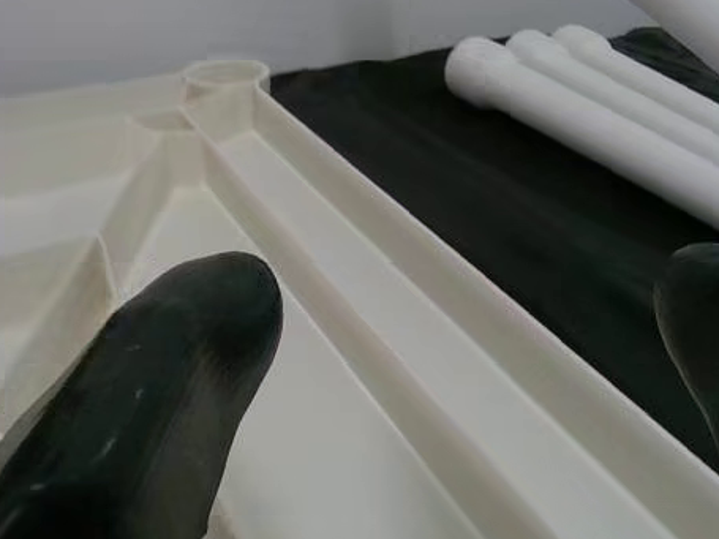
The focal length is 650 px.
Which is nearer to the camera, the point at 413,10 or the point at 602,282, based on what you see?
the point at 602,282

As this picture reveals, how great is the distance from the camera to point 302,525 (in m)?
0.186

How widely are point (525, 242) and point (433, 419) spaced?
4.87 inches

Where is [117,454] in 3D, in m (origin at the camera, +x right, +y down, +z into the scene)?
(-0.022, 0.017, 0.061)

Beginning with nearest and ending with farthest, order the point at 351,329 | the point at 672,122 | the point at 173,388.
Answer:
the point at 173,388 < the point at 351,329 < the point at 672,122

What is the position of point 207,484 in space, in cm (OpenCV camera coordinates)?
(-1.8, 2.6, 8.0)

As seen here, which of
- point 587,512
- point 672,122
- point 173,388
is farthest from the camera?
point 672,122

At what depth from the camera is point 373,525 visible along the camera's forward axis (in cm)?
18.7

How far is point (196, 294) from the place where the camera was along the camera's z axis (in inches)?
3.22

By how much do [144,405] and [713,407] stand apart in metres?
0.072

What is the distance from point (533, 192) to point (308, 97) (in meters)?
0.176

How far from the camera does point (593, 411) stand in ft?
0.684

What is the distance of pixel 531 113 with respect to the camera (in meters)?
0.403

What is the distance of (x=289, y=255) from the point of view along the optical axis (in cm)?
29.3

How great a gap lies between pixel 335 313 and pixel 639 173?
8.08 inches

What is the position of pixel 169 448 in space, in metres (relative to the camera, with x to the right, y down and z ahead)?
(-0.019, 0.018, 0.066)

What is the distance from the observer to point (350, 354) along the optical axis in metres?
0.243

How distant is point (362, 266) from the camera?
281 millimetres

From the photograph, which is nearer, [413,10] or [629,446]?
[629,446]

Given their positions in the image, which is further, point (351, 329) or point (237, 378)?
point (351, 329)

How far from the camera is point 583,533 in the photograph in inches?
7.07

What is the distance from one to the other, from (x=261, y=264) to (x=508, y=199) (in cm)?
26.0

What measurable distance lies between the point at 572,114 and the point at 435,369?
0.227 meters
